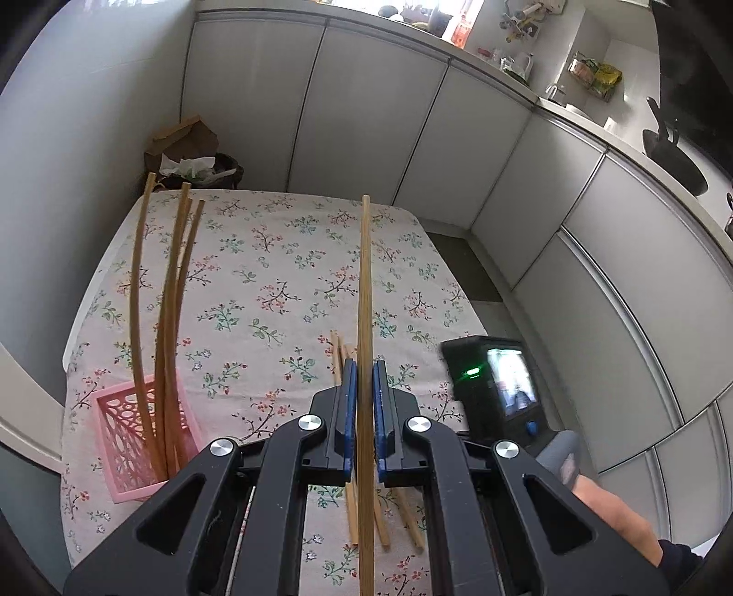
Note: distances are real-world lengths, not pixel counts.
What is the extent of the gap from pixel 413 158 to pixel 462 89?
316 millimetres

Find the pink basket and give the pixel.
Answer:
(123, 440)

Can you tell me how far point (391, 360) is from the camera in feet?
1.103

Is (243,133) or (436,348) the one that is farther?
(243,133)

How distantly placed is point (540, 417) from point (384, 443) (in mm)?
136

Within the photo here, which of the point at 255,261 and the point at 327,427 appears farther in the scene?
the point at 255,261

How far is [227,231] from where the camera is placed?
0.392 m

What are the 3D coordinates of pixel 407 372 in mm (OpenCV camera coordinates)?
(48, 86, 330)

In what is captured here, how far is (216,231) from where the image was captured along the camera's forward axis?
38.4 cm

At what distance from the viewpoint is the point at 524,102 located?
0.734m

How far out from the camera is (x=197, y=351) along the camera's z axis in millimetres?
260

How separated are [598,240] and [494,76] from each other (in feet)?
2.066

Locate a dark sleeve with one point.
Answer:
(678,560)

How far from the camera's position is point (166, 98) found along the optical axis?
461 mm

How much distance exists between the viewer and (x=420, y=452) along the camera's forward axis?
7.0 centimetres

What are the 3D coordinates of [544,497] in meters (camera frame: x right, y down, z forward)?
(0.042, 0.047, 0.045)

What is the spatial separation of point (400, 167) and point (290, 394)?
0.876m

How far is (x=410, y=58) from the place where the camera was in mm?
612
